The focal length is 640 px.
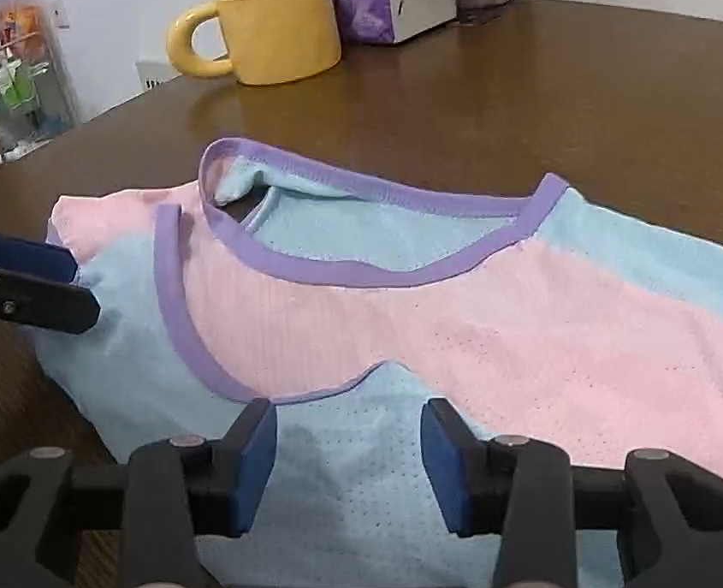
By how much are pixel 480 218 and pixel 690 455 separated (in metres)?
0.150

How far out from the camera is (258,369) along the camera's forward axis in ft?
0.750

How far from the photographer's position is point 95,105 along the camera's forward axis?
5.251 feet

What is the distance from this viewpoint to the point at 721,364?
19.0 centimetres

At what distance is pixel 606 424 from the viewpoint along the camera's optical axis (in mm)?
184

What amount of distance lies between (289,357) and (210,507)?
5.68 inches

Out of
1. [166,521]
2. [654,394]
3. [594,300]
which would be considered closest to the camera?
[166,521]

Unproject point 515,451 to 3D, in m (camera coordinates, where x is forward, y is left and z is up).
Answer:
(0.095, -0.024, -0.024)

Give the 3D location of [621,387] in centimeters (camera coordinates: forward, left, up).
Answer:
(19.3, -8.4, -3.1)

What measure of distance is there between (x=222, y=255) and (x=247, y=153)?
8.0 cm

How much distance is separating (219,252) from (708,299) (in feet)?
0.695

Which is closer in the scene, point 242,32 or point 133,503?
point 133,503

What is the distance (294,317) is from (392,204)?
0.088m

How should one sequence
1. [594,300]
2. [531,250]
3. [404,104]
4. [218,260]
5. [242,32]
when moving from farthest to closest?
1. [242,32]
2. [404,104]
3. [218,260]
4. [531,250]
5. [594,300]

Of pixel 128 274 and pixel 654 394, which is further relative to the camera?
pixel 128 274

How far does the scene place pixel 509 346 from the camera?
0.217m

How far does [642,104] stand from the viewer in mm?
368

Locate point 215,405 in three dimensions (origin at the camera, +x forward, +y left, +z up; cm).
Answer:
(21.4, 5.0, -3.9)

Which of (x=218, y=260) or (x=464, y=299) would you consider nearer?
(x=464, y=299)

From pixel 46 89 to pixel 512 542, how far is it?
6.303ft

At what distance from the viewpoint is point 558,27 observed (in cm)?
52.0

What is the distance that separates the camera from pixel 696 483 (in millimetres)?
77

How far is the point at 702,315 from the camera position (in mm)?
210
